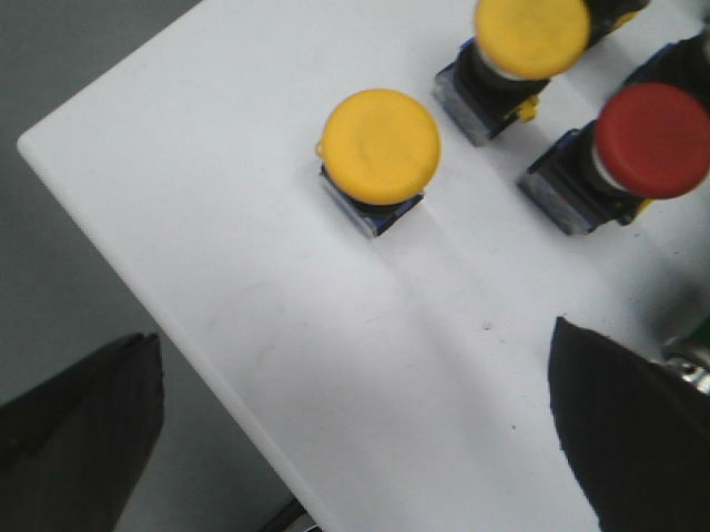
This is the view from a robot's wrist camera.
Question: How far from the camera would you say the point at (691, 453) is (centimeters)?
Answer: The point at (691, 453) sits 7.3 cm from the camera.

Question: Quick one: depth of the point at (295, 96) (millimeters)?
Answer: Relative to the camera, the point at (295, 96) sits at a depth of 249 mm.

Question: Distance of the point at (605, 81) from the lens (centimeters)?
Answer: Looking through the camera, the point at (605, 81) is about 25.3 cm away.

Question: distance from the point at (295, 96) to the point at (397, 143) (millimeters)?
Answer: The distance of the point at (295, 96) from the point at (397, 143) is about 96 mm.

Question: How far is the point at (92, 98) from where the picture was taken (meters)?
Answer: The point at (92, 98) appears at a camera distance of 0.246 m.

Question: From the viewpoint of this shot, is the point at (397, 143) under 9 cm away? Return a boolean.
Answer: False

